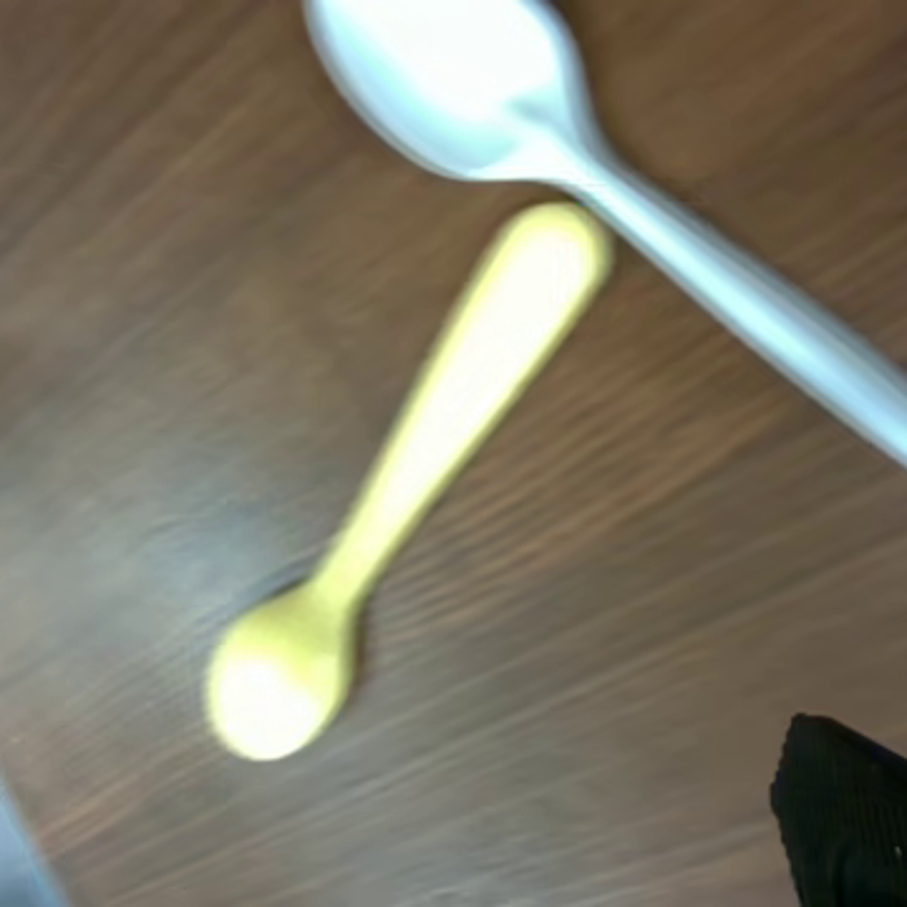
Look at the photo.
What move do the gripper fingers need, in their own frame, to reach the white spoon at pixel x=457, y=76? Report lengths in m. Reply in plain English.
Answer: The fingertips need to go 0.015 m right, 0.072 m up and 0.115 m forward.
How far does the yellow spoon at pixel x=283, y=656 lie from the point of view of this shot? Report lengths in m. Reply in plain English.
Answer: Estimated at 0.200 m.
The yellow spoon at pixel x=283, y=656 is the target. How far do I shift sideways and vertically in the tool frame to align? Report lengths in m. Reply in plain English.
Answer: The alignment correction needed for the yellow spoon at pixel x=283, y=656 in the tool frame is 0.024 m left and 0.057 m down.
